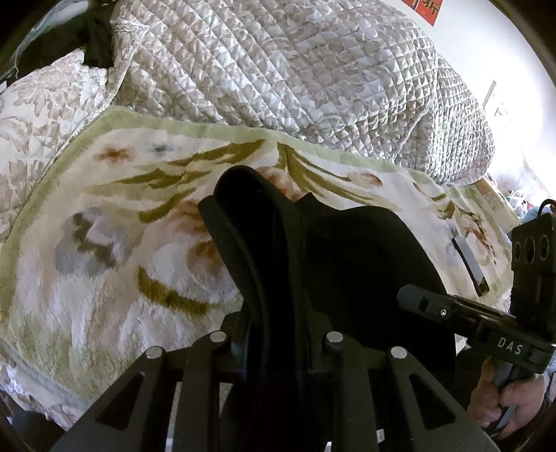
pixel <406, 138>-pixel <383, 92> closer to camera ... pixel <383, 92>
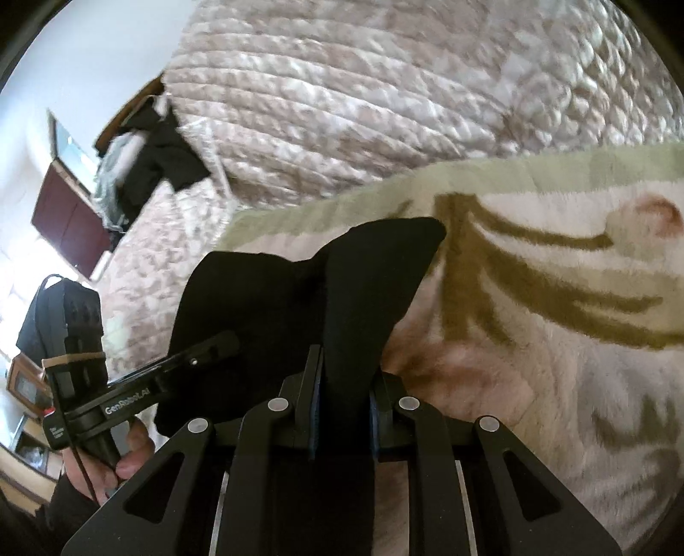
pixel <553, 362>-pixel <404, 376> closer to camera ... pixel <553, 362>
